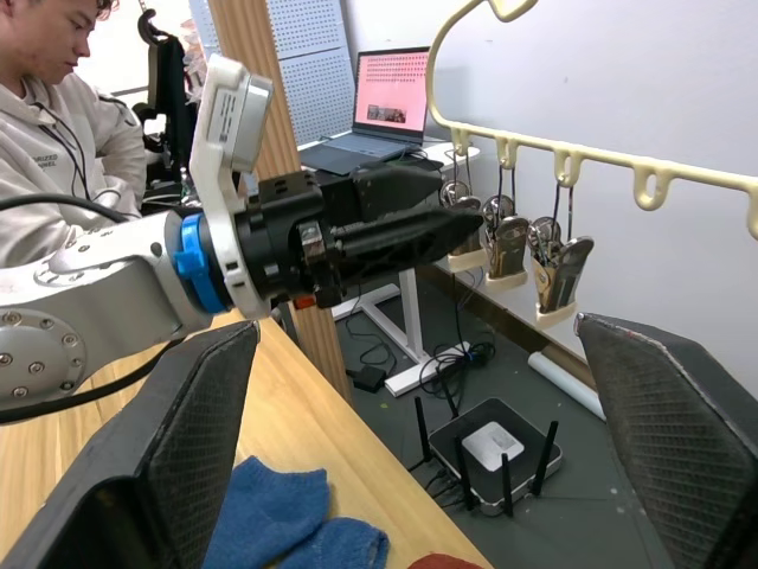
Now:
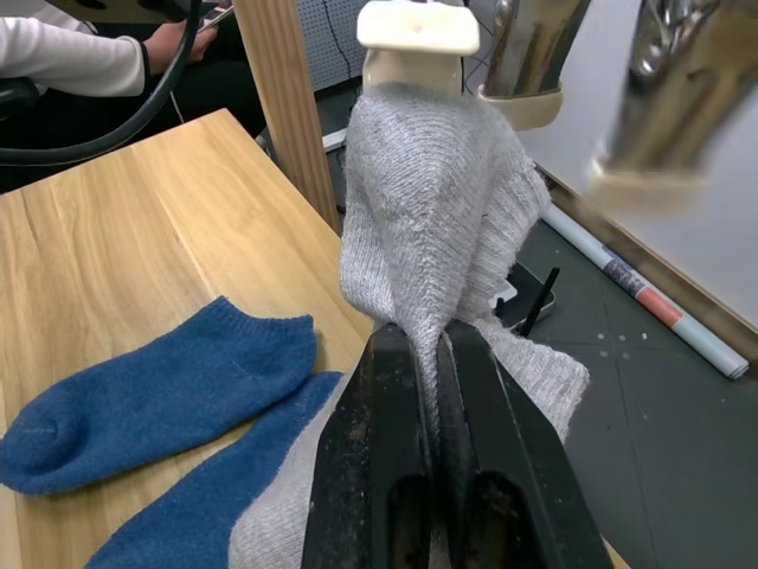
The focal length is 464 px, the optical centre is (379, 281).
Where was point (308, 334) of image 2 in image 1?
[322, 485]
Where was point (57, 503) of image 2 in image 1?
out of view
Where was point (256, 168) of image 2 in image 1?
[279, 348]
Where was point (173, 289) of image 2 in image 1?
hidden
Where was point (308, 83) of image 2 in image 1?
hidden
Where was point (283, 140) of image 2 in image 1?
[303, 324]
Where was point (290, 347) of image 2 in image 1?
[308, 497]
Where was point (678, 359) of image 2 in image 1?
hidden
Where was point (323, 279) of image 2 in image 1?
[335, 438]
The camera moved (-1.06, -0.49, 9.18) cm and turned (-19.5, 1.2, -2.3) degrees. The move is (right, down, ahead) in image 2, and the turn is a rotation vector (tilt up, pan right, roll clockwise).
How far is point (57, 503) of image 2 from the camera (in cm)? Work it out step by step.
Match in image 1: out of view, so can't triangulate
Depth ≈ 23.9 cm
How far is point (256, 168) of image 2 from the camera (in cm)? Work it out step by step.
Match in image 1: (279, 348)
Lens distortion: small
With the camera's turn undone = (279, 348) rotated by (19.5, -1.2, 2.3) degrees = (268, 184)
Shift in y = 184 - 168 = 16 px
Pixels from centre = 184 - 281 = -97 px
Depth = (focal length · move down - pixels from centre · move ahead) / shift = (464 · (-0.49) - (-97) · 9.18) / 16 = (-227.36 - (-890.46)) / 16 = 663.1 / 16 = 41.4 cm
